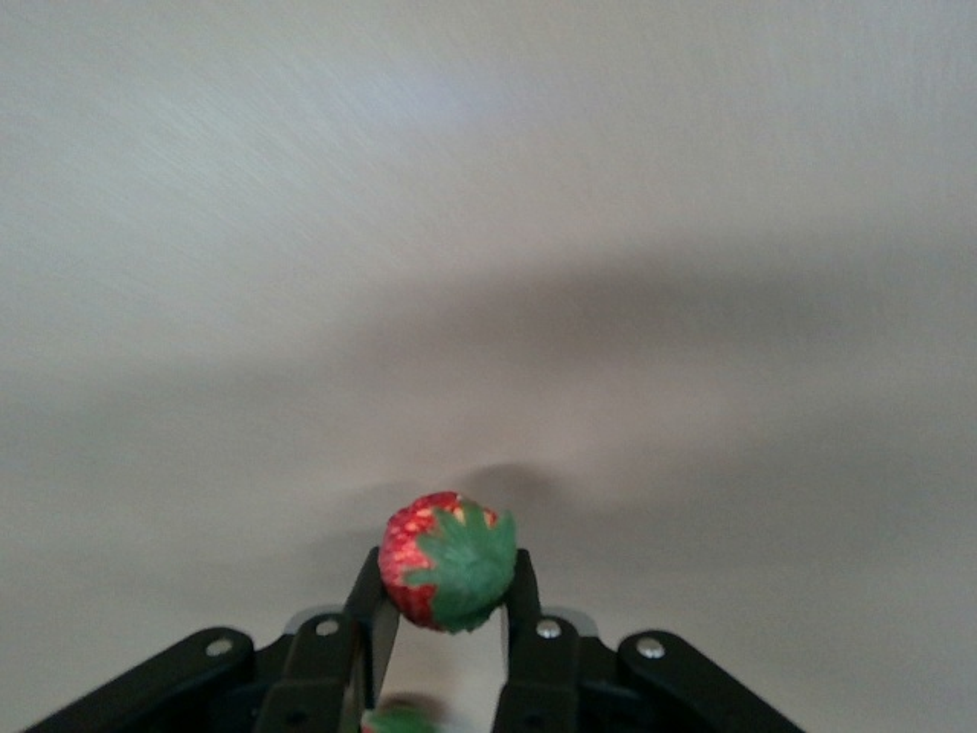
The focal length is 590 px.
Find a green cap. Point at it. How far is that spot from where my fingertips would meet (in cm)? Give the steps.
Where the fingertips would meet: pixel (453, 584), depth ≈ 16.4 cm
Green cap: pixel (448, 561), depth ≈ 13.0 cm
Forward = object depth − fingertip depth = 13.0 − 16.4 = -3.4 cm
Right of the fingertips ≈ 0.1 cm
Down from the fingertips ≈ -1.7 cm
Distance = √(forward² + right² + down²) = √((-3.4)² + 0.1² + (-1.7)²) = 3.8 cm
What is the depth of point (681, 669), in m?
0.104
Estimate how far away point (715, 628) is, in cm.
18.1
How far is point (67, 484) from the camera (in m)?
0.175
